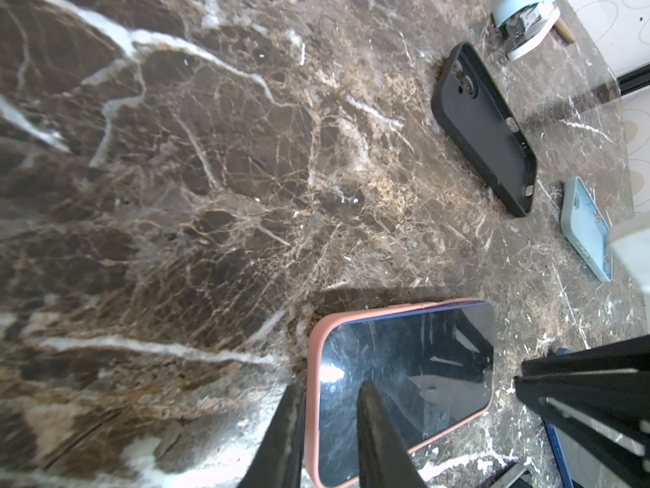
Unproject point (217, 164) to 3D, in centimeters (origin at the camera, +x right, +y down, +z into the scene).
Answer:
(-4.7, -3.3, 12.1)

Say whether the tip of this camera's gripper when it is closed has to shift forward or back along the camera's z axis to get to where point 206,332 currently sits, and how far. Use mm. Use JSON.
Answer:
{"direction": "forward", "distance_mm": 18}

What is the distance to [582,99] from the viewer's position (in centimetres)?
41.2

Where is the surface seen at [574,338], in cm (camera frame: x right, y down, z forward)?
(28.5, 10.1, 30.7)

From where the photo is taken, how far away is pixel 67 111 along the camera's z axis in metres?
0.097

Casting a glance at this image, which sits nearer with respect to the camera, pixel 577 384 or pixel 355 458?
pixel 355 458

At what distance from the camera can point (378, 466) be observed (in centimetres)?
6.1

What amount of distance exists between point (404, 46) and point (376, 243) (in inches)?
5.51

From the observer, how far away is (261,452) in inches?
2.59

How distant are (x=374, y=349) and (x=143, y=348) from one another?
0.100 m

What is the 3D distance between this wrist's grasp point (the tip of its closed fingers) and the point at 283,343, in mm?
41

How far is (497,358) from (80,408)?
26.0 cm

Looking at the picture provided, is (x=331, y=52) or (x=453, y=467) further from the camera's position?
(x=453, y=467)

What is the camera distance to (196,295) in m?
0.112

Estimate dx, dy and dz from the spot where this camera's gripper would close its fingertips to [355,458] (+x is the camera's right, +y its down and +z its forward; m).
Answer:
(0.014, 0.045, 0.037)

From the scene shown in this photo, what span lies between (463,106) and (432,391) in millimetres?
205

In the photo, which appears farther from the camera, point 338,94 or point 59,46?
point 338,94

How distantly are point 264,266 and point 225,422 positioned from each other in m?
0.062

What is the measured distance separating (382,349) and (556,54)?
47.3 centimetres

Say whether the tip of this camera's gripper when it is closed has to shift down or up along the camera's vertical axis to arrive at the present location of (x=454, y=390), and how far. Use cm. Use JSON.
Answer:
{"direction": "down", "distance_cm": 3.6}

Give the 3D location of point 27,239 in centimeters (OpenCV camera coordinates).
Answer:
(-9.4, -0.1, 8.9)

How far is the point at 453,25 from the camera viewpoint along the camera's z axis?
23.5cm

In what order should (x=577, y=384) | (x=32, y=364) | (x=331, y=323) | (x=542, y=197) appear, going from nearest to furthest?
(x=32, y=364), (x=331, y=323), (x=577, y=384), (x=542, y=197)

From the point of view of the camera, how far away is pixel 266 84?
0.137 metres

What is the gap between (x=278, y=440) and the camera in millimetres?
69

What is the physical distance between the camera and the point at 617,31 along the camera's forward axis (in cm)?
50.3

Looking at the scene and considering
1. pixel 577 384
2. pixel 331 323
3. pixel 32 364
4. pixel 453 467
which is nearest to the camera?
pixel 32 364
